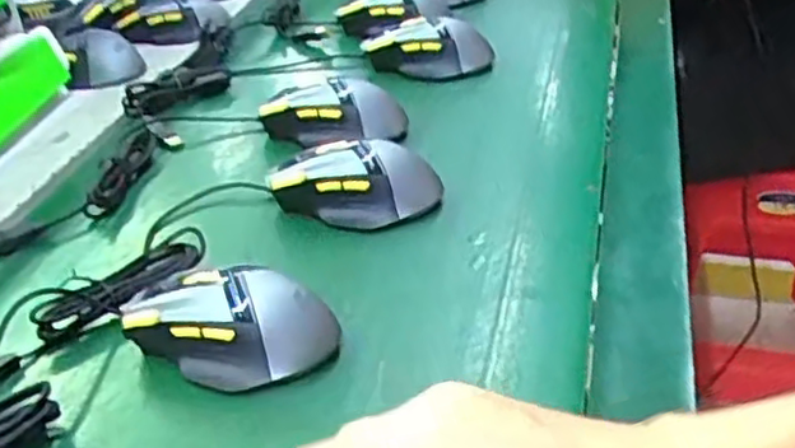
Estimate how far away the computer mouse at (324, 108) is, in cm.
67.0
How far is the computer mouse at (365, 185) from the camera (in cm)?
57.8
